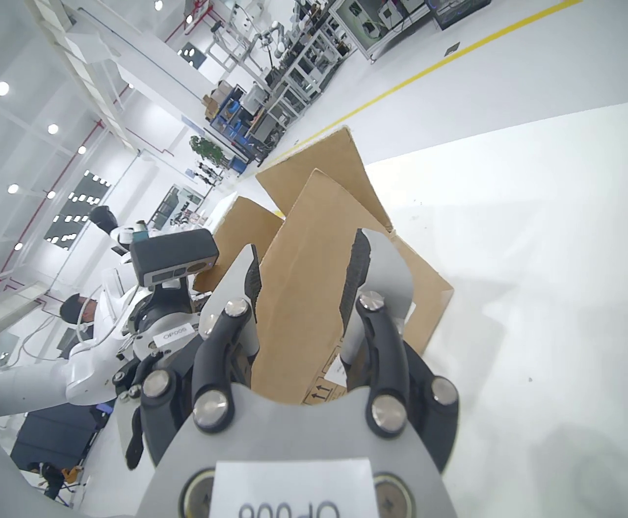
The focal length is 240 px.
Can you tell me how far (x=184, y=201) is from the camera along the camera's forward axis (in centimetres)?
660.0

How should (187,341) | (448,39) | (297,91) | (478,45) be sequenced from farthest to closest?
(297,91) > (448,39) > (478,45) > (187,341)

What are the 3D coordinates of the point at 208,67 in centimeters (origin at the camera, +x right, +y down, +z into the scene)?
(-241.3, -458.6, 564.5)

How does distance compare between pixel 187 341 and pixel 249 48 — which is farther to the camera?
pixel 249 48

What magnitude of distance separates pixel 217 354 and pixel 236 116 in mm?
6454

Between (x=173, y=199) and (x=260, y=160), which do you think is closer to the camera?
(x=260, y=160)

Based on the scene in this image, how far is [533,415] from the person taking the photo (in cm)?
20.7

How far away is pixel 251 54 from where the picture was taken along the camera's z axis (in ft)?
16.374

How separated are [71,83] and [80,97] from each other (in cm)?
40.0

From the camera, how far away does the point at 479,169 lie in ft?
1.281

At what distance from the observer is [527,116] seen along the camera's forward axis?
40.11 inches

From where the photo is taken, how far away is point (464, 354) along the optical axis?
28.3 cm

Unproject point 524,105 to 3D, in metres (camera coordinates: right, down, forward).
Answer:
(1.091, -0.725, 1.056)

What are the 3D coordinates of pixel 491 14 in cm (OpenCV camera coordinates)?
(142.3, -180.0, 154.0)

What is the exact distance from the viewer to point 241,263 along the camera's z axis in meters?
0.110

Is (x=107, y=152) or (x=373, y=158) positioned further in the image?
(x=107, y=152)

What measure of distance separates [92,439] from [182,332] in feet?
19.127

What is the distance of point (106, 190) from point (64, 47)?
327.8 cm

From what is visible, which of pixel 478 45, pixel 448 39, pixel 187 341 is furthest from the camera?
pixel 448 39

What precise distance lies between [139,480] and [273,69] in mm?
6733

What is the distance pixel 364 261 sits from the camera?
0.101m

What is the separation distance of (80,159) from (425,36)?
26.194ft

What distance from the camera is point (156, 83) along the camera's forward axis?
4.917 m
